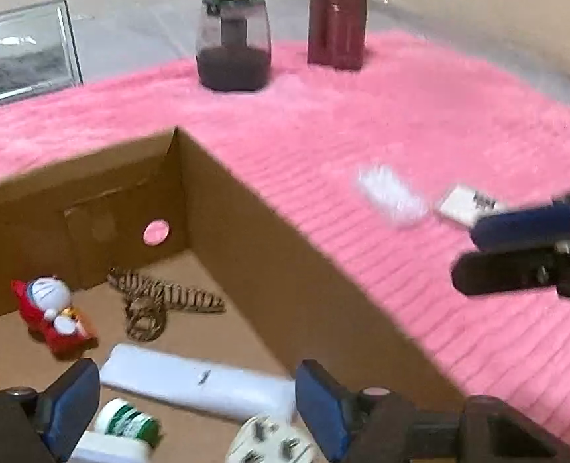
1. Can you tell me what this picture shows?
An open cardboard box holding a few small items, including a red and white figurine, sits on a pink fuzzy cloth with some containers behind it and gripper parts at the edges of the view.
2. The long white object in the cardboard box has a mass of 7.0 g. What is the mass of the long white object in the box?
7.0 g
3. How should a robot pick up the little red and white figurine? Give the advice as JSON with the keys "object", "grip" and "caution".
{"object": "small red and white figurine", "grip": "reach in from above and close gently around its body", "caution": "avoid bumping the box walls and do not squeeze hard"}
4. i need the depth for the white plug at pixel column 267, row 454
~28.0 cm.
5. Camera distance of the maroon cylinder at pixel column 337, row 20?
~86.3 cm.
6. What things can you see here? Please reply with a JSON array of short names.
["open cardboard box", "small red and white figurine", "brown ridged object", "long white object", "small green and white cylinder", "round pale object with dark spots", "clear container with dark contents", "dark red container", "clear crumpled-looking item", "small white block-like item", "pink fuzzy cloth", "gripper parts"]
